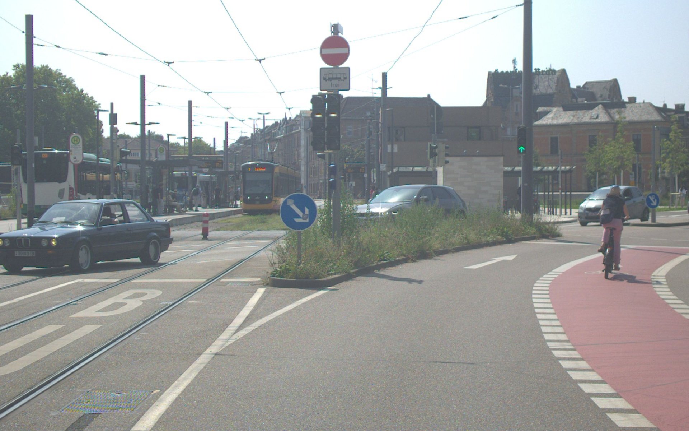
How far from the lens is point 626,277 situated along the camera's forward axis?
21611 mm

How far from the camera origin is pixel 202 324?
13626mm

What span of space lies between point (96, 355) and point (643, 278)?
13.0 m

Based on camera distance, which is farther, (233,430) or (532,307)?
(532,307)

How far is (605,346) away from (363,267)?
29.9 ft

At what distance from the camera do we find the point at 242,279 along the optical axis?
65.6 ft

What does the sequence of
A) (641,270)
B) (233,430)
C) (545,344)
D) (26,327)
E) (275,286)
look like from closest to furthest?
(233,430) → (545,344) → (26,327) → (275,286) → (641,270)

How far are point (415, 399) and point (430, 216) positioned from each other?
21553 mm

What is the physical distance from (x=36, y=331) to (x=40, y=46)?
1170 inches

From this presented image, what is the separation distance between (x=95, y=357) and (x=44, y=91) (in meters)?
31.4

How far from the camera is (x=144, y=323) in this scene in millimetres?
13258

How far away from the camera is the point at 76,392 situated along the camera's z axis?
899cm

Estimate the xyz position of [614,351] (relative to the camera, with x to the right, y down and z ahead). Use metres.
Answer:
(2.60, 1.33, 11.77)

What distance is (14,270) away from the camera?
22.4 metres

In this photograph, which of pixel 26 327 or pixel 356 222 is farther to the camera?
pixel 356 222

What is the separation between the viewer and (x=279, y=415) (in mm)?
8097

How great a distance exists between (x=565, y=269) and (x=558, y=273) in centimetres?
104

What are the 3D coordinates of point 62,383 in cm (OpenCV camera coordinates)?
(-212, 130, 934)

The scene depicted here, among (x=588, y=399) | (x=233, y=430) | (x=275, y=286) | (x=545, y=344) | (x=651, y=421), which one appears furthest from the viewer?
(x=275, y=286)

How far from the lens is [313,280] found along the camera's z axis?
19.0 metres

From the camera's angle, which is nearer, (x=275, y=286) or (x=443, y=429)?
(x=443, y=429)

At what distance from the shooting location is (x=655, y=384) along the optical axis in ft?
32.7

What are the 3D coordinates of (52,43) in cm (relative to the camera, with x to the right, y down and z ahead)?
(-966, -557, 4104)
